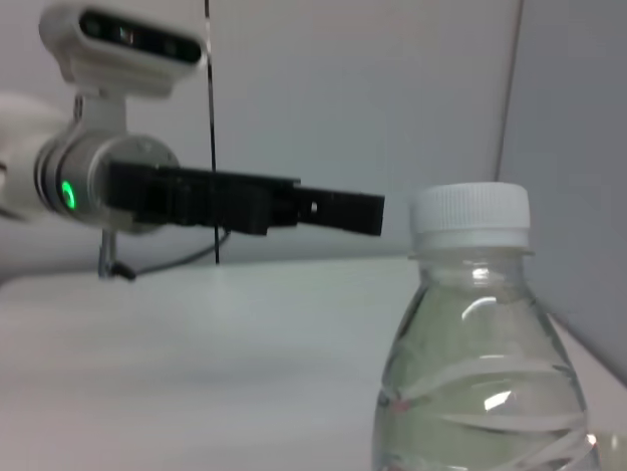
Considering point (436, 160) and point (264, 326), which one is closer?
point (264, 326)

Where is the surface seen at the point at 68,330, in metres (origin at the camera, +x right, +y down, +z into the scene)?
(-0.245, 0.095, 0.615)

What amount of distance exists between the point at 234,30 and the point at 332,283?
31.2 centimetres

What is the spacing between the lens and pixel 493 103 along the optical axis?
74.5 centimetres

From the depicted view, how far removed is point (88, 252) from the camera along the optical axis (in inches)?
28.61

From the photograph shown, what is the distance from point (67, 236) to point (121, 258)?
0.215ft

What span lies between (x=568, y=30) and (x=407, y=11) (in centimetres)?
17.5

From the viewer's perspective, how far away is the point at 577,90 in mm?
607

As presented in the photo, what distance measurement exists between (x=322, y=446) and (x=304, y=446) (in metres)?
0.014

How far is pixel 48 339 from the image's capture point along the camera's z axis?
0.598 metres

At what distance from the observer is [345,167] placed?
75.1 cm

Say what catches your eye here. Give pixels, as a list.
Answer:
- bottle (480, 363)

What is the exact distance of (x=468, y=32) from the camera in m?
0.710

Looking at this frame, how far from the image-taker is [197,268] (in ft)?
2.500

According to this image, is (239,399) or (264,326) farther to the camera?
(264,326)

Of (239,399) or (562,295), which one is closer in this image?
(239,399)

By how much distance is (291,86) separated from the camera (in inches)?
27.77

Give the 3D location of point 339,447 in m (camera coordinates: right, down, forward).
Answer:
(0.020, 0.166, 0.478)
